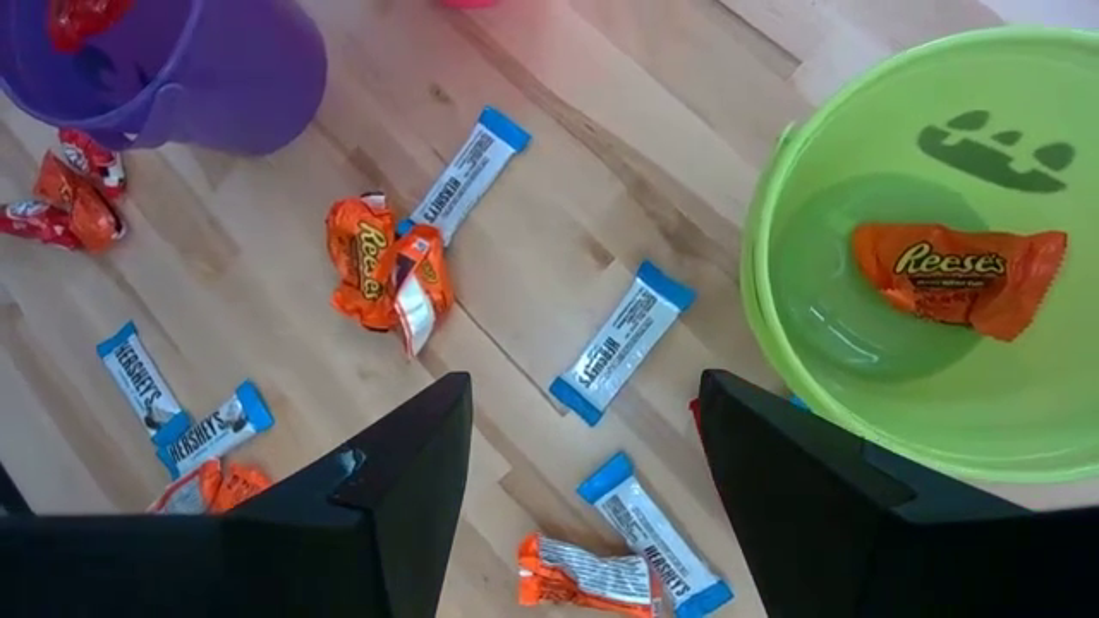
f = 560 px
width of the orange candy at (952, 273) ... 2 in
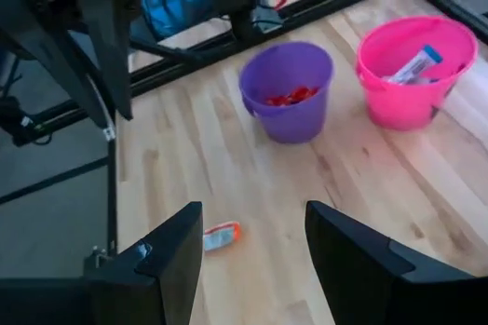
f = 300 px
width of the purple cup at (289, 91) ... 6 in
